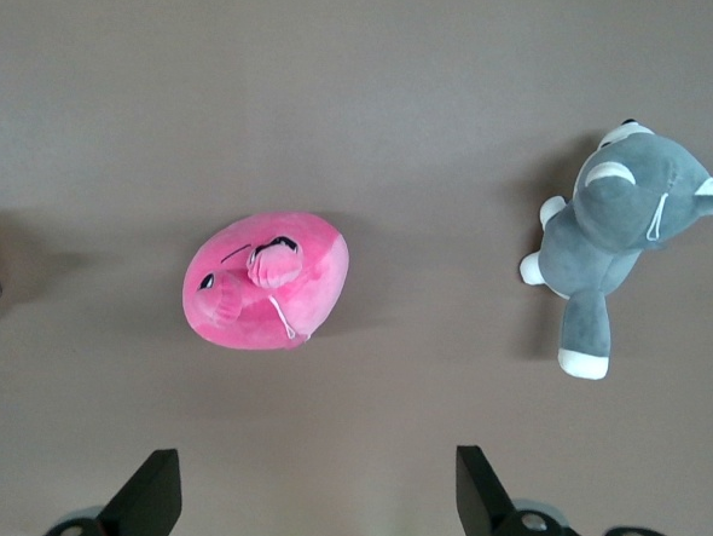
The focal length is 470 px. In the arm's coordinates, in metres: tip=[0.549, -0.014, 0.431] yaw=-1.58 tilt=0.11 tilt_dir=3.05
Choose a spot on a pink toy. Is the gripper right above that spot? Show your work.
Pink toy: pixel (265, 282)
Spot straight below the gripper: (339, 268)
Offset right in the image ≈ -0.062 m
Offset up in the image ≈ 0.006 m, after correcting for the viewing angle (in raw pixels, the point is below the landing spot)
Image right, in the arm's axes = (cos(yaw), sin(yaw)) = (cos(-1.58), sin(-1.58)) = (-0.009, -1.000)
Image up, in the arm's axes = (-sin(yaw), cos(yaw)) = (1.000, -0.009)
Move = offset right × image right + offset up × image up = -0.062 × (-0.009, -1.000) + 0.006 × (1.000, -0.009) = (0.007, 0.062) m
Target = tip + move = (0.549, -0.014) + (0.007, 0.062) = (0.556, 0.048) m
Length of the move = √(0.007² + 0.062²) = 0.062 m
Lined up (within 0.02 m)? 0.062 ≥ 0.02, so no
